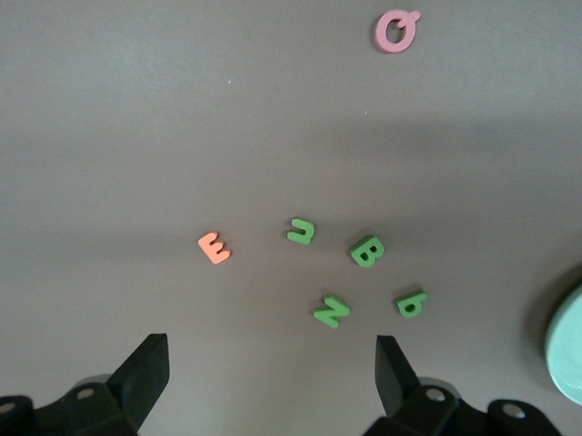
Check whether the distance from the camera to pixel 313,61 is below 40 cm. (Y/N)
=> Y
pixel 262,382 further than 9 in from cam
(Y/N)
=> Y
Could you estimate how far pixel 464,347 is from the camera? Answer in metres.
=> 0.414 m
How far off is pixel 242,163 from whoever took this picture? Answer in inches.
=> 13.4 in
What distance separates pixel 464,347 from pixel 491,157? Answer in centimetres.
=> 22.4 cm
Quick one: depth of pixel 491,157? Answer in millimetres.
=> 340 mm
